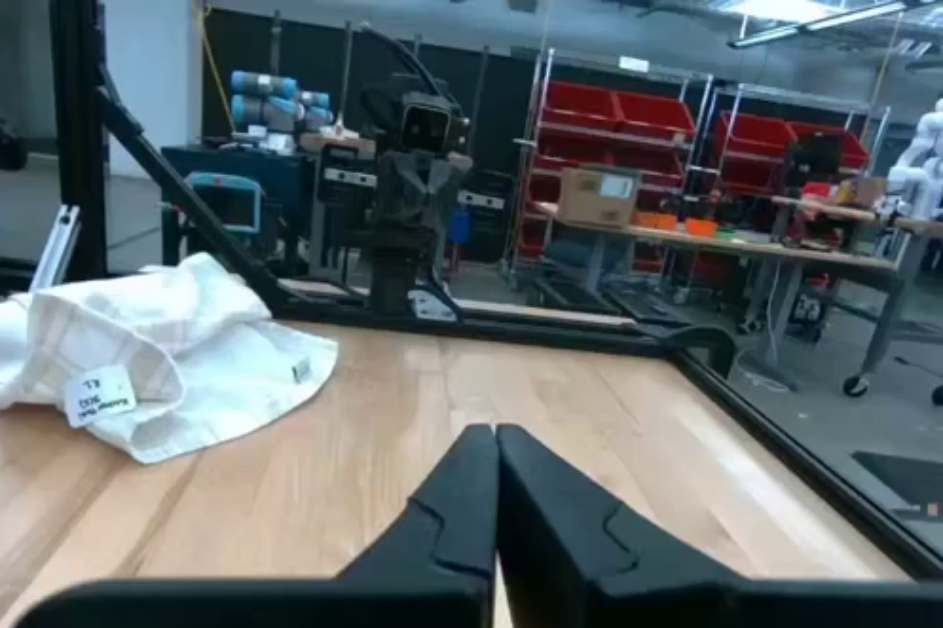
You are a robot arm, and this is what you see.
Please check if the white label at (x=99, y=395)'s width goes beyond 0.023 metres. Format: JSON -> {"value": true}
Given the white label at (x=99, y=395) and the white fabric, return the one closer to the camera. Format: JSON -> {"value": "white label"}
